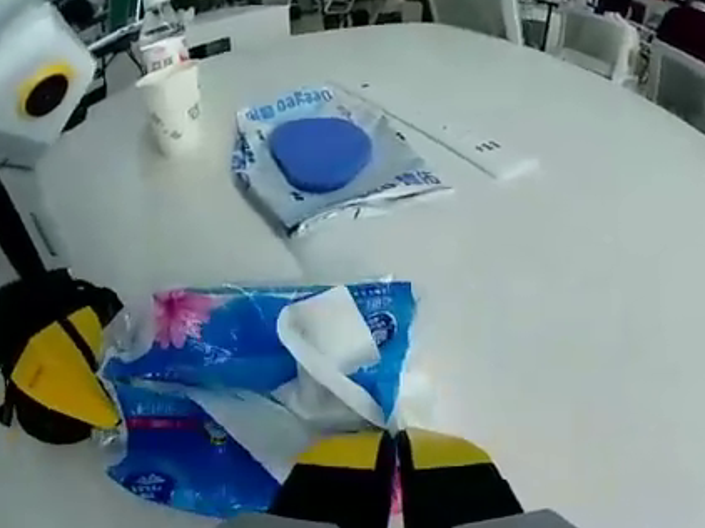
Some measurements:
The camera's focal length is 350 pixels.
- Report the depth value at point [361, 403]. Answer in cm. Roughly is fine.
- Somewhere near 12 centimeters.
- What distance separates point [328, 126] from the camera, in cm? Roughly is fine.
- The depth is 29 centimeters.
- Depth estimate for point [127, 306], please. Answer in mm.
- It's 193 millimeters away.
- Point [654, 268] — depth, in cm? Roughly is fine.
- Depth: 19 centimeters.
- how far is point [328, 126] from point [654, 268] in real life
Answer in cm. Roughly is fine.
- It's about 29 centimeters.
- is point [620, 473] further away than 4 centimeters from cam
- yep
